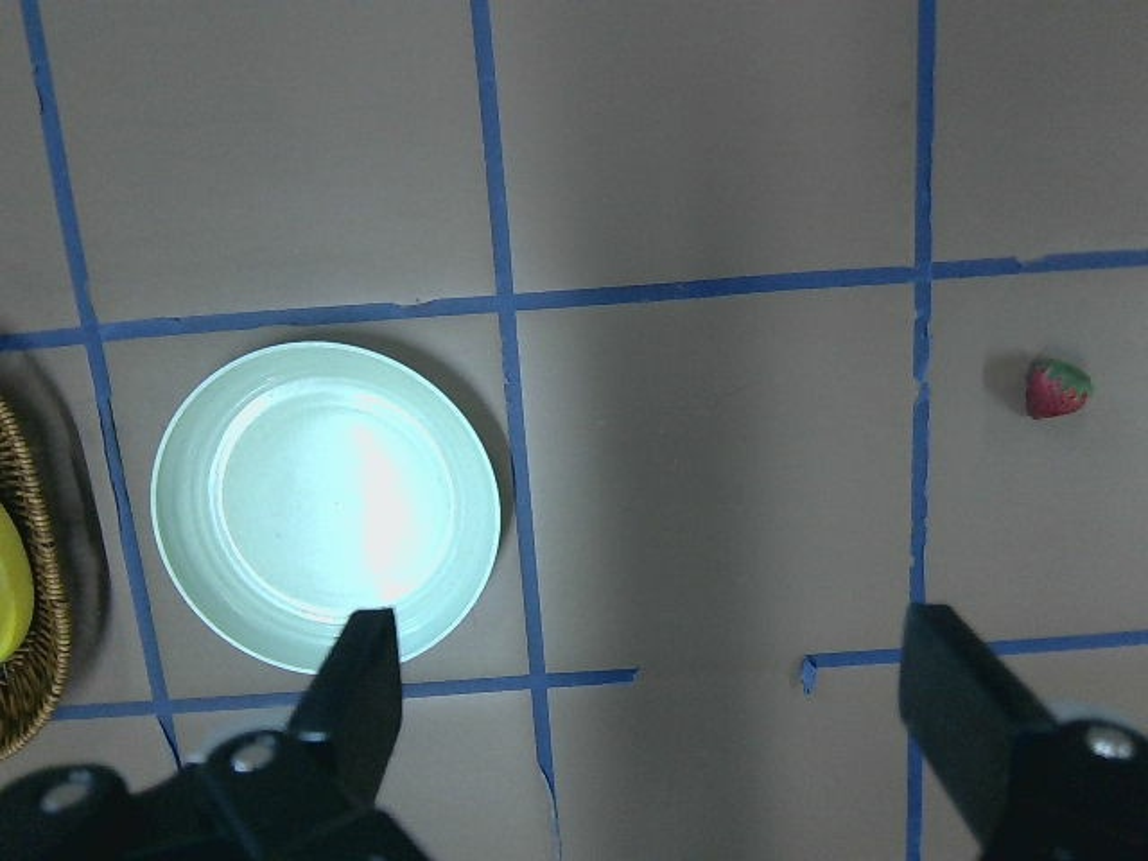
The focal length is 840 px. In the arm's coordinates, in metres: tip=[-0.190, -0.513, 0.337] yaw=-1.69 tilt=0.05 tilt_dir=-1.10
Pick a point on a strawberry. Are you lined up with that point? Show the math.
Strawberry: pixel (1059, 386)
Spot straight below the gripper: (596, 392)
Gap right in the image ≈ 0.256 m
Gap up in the image ≈ 0.004 m
Image right, in the arm's axes = (cos(yaw), sin(yaw)) = (cos(-1.69), sin(-1.69)) = (-0.119, -0.993)
Image up, in the arm's axes = (-sin(yaw), cos(yaw)) = (0.993, -0.119)
Move = gap right * image right + gap up * image up = 0.256 * (-0.119, -0.993) + 0.004 * (0.993, -0.119) = (-0.026, -0.255) m
New position = tip + move = (-0.190, -0.513) + (-0.026, -0.255) = (-0.216, -0.768) m
Distance to move = sqrt((-0.026)^2 + (-0.255)^2) = 0.256 m
Lined up (within 0.02 m)? 0.256 >= 0.02, so no
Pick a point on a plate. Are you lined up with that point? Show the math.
Plate: pixel (325, 488)
Spot straight below the gripper: (596, 392)
Gap right in the image ≈ -0.160 m
Gap up in the image ≈ -0.053 m
Image right, in the arm's axes = (cos(yaw), sin(yaw)) = (cos(-1.69), sin(-1.69)) = (-0.119, -0.993)
Image up, in the arm's axes = (-sin(yaw), cos(yaw)) = (0.993, -0.119)
Move = gap right * image right + gap up * image up = -0.160 * (-0.119, -0.993) + (-0.053) * (0.993, -0.119) = (-0.034, 0.165) m
New position = tip + move = (-0.190, -0.513) + (-0.034, 0.165) = (-0.224, -0.348) m
Distance to move = sqrt((-0.034)^2 + 0.165^2) = 0.168 m
Lined up (within 0.02 m)? 0.168 >= 0.02, so no
